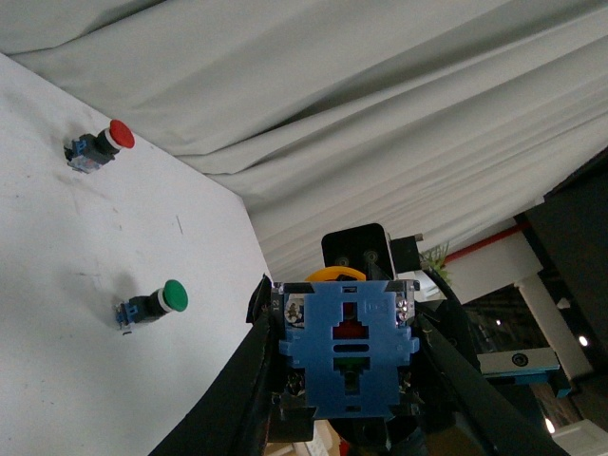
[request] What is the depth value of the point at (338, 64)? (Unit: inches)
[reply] 24.6 inches
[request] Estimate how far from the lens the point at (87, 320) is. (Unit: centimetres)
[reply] 38.5 centimetres
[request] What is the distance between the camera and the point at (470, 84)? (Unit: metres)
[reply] 0.775 metres
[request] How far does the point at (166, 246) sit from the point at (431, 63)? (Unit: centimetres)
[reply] 58.1 centimetres
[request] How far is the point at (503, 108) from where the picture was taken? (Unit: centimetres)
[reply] 92.1 centimetres
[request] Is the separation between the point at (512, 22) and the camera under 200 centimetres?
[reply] Yes
